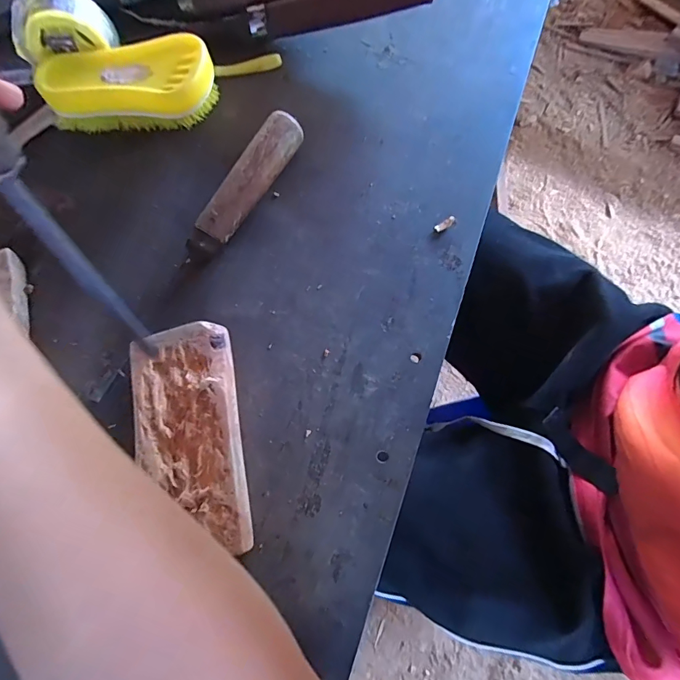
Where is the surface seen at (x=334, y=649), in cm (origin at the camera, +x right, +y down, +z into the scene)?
(-0.3, 17.5, 23.3)

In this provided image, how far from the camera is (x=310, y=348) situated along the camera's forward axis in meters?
0.284

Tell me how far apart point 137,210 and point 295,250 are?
5.06 inches

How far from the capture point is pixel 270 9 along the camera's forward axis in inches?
13.19

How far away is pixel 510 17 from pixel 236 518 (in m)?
0.458

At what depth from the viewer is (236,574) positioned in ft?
0.638

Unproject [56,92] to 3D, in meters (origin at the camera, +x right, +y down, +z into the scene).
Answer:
(-0.203, -0.177, 0.296)

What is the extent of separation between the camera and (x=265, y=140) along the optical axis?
296mm

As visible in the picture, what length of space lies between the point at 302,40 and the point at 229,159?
0.123 m

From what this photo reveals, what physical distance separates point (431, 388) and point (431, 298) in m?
0.065

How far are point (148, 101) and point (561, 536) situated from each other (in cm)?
49.7

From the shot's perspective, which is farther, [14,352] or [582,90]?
[582,90]

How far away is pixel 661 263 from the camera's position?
3.654 feet

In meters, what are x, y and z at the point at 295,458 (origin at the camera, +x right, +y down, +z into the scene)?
(-0.028, 0.076, 0.264)

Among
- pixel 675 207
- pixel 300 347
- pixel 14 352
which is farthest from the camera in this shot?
pixel 675 207

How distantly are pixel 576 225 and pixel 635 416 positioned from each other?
39.54 inches

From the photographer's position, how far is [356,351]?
28.3 centimetres

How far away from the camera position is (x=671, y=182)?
3.852ft

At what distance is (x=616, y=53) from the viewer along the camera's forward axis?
4.301ft

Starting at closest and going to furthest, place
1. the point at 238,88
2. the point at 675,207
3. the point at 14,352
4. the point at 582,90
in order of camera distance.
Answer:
the point at 14,352
the point at 238,88
the point at 675,207
the point at 582,90

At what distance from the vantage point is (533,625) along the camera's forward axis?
0.349 meters

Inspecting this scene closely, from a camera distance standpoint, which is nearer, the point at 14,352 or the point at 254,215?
the point at 14,352

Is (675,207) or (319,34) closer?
(319,34)
